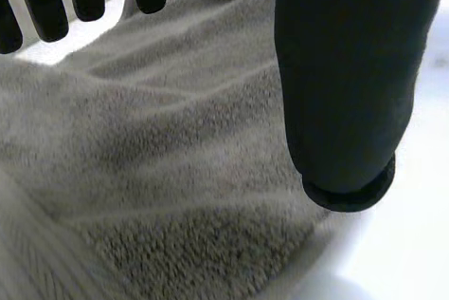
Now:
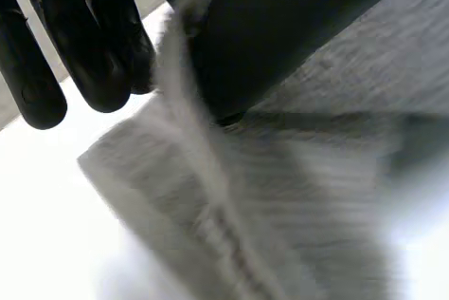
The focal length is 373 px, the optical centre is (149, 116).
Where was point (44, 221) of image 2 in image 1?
out of view
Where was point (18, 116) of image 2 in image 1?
out of view
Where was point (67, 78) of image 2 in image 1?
out of view
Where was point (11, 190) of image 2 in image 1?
out of view
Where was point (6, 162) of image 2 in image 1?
out of view
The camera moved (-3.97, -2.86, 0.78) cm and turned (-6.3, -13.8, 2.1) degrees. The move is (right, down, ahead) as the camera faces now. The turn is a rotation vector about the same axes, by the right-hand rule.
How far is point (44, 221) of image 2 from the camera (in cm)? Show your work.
Same point in image 1: out of view, so can't triangulate
Estimated depth ≈ 39.4 cm
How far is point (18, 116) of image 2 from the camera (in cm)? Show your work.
Same point in image 1: out of view, so can't triangulate
Estimated depth ≈ 66.0 cm
